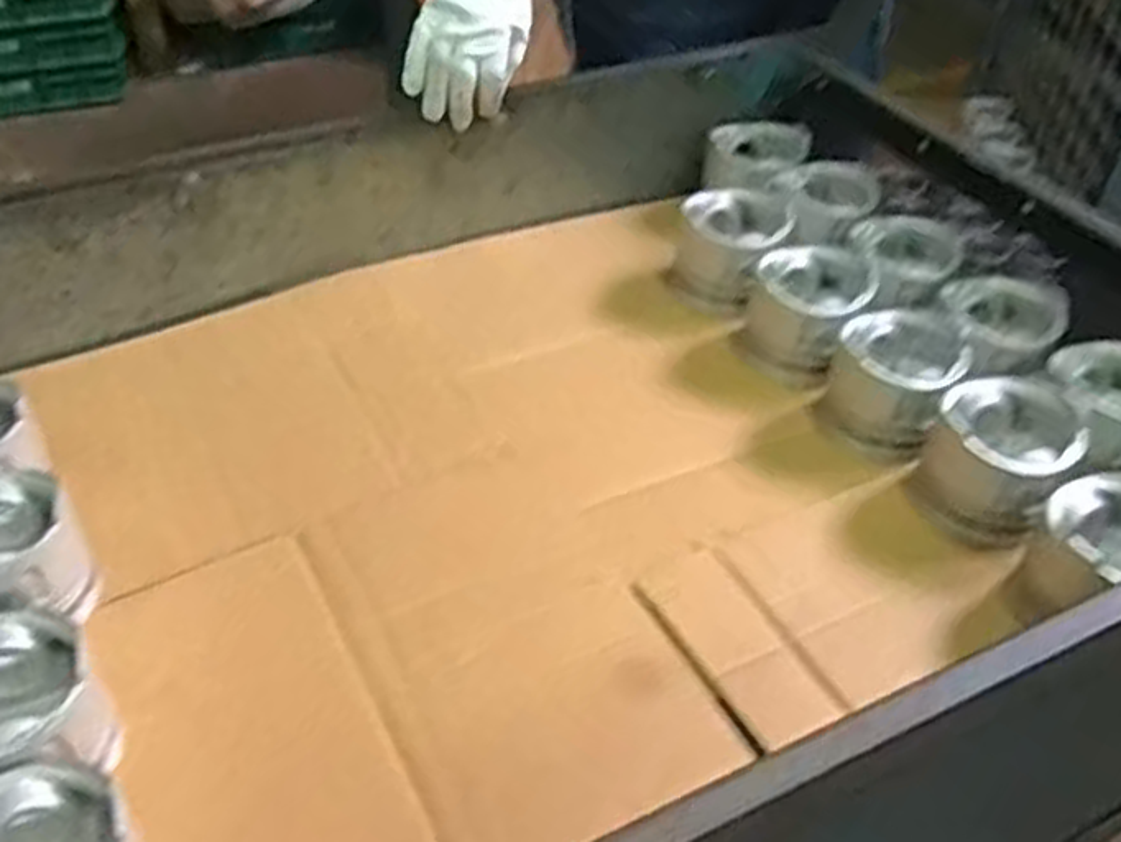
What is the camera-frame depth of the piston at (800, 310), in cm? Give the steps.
Opposite edges: (748, 293), (876, 293)
Real size parallel to the image plane: about 11.6 cm
Size in pixels = 876 - 748 = 128 px
Focal length: about 1100 px
Depth = focal length * real size / size in pixels = 1100 * 11.6 / 128 = 99.7 cm
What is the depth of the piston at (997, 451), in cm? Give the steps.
Opposite edges: (1057, 388), (946, 527)
Real size parallel to the image plane: about 13.7 cm
Size in pixels = sqrt((1057 - 946)^2 + (527 - 388)^2) = 178 px
Depth = focal length * real size / size in pixels = 1100 * 13.7 / 178 = 84.7 cm
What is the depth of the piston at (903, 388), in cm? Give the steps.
Opposite edges: (924, 309), (877, 447)
Real size parallel to the image plane: about 12.3 cm
Size in pixels = sqrt((924 - 877)^2 + (447 - 309)^2) = 146 px
Depth = focal length * real size / size in pixels = 1100 * 12.3 / 146 = 92.7 cm
